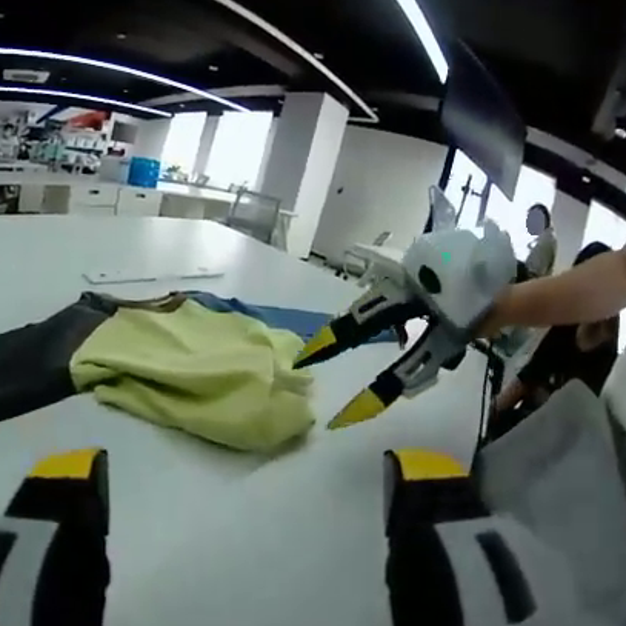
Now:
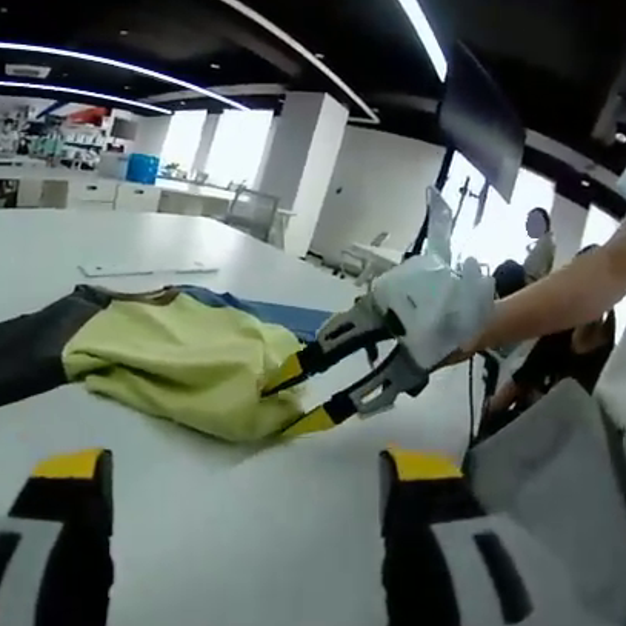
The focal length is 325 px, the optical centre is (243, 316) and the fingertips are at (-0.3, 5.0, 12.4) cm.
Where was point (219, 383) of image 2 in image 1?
[229, 393]
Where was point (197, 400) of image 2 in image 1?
[208, 410]
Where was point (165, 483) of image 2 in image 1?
[178, 494]
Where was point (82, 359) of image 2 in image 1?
[90, 369]
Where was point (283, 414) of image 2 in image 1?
[295, 420]
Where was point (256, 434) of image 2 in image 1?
[268, 442]
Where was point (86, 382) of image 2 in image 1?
[96, 392]
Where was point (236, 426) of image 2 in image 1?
[247, 435]
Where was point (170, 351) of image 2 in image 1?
[178, 360]
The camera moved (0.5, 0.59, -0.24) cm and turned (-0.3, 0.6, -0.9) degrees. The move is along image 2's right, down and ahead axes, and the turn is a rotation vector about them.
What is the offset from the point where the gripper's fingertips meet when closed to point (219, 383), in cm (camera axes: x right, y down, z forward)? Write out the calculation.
Match in image 1: (229, 393)
Lens distortion: small
Corrected for the turn = (229, 393) rotated by (0.3, -0.6, 0.9) degrees = (224, 391)
Shift in y = 391 - 383 = 8 px, too small to triangulate
Depth ≈ 27.2 cm
Right of the camera = (x - centre x) · depth / focal length = (219 - 243) · 27.2 / 325 = -2.0 cm
Down from the camera = (y - centre y) · depth / focal length = (383 - 316) · 27.2 / 325 = 5.6 cm
Offset = (right, down, depth) - fingertips = (-2.0, 5.6, 27.2) - (-0.3, 5.0, 12.4) = (-1.7, 0.6, 14.8) cm
Would the fingertips close on that exact spot? no
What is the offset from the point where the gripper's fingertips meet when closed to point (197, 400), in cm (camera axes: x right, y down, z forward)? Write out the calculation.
Match in image 1: (208, 410)
Lens distortion: small
Corrected for the turn = (208, 410) rotated by (0.3, -0.6, 0.9) degrees = (203, 408)
Shift in y = 408 - 400 = 8 px, too small to triangulate
Depth ≈ 26.4 cm
Right of the camera ≈ -3.8 cm
Down from the camera ≈ 7.0 cm
Offset = (right, down, depth) - fingertips = (-3.8, 7.0, 26.4) - (-0.3, 5.0, 12.4) = (-3.5, 2.0, 14.0) cm
Would the fingertips close on that exact spot? no
